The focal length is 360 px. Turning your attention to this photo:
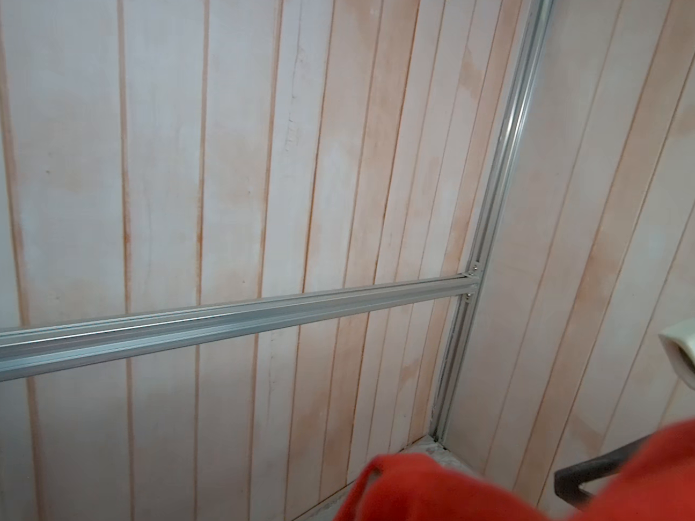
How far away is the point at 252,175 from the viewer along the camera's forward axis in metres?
0.444

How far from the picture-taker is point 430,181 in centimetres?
62.4

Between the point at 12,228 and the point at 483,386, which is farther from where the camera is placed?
the point at 483,386

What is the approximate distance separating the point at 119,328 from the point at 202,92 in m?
0.227

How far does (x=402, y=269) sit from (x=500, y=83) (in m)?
0.378

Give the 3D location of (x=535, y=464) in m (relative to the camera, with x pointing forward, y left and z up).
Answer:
(0.703, -0.404, -0.410)

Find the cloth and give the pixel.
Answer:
(674, 507)

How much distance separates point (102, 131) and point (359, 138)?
11.25 inches

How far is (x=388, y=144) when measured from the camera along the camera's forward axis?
547 mm

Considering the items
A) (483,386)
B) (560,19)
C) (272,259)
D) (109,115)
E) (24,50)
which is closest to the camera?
(24,50)

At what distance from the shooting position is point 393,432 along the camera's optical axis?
0.771 metres

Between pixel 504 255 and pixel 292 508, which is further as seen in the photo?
pixel 504 255

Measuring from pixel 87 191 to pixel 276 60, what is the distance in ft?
0.729

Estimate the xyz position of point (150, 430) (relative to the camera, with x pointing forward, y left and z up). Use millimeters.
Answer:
(445, 223, -184)

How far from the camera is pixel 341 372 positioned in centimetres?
62.5

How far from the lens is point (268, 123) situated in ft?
1.443

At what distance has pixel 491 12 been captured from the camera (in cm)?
59.5

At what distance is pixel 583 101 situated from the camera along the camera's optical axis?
2.015 ft
